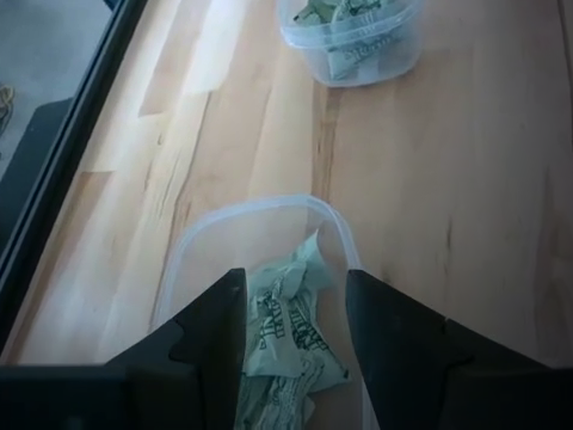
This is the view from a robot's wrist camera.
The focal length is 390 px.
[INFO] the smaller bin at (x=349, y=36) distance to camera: 21.2 centimetres
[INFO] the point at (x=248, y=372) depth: 17.2 centimetres
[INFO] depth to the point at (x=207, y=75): 31.7 centimetres
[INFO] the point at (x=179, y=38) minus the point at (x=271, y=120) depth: 8.7 centimetres
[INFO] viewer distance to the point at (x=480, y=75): 22.3 centimetres
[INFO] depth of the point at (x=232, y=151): 27.2 centimetres
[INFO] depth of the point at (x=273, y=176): 24.9 centimetres
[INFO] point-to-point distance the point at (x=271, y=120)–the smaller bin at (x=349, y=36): 7.9 centimetres
